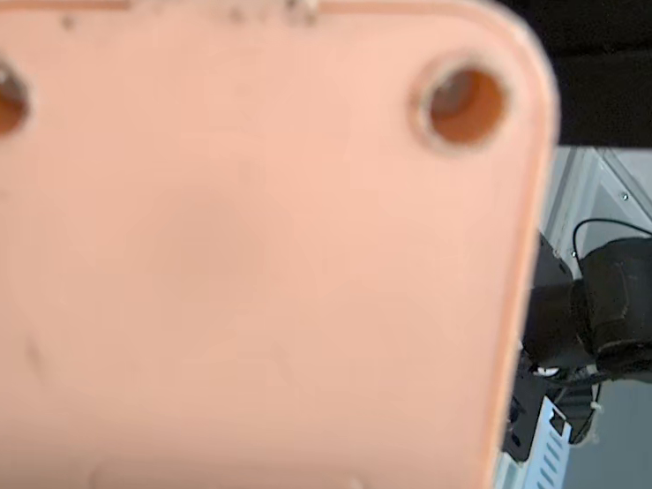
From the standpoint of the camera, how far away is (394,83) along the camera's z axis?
46 mm

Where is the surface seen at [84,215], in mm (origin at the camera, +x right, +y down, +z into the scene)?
(-20, -2, 47)

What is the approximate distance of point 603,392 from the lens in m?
0.632

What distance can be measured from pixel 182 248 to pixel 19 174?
15mm

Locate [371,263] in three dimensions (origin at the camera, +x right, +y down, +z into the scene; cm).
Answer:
(0.3, 0.1, 5.2)

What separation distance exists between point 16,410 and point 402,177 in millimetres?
41

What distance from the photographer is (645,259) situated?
0.459m

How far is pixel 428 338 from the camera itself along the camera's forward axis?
0.055 metres

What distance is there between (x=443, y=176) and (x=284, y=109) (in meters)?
0.014

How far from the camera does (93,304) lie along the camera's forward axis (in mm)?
51

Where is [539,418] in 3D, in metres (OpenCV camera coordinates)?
(0.172, 0.131, 0.558)

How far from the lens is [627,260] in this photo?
1.524ft

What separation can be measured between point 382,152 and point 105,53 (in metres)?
0.023

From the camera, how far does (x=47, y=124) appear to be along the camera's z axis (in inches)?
1.74

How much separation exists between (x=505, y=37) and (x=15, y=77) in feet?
0.127

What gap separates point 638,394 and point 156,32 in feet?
2.350

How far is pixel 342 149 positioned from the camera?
0.047 meters

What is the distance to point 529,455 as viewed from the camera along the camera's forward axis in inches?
20.87
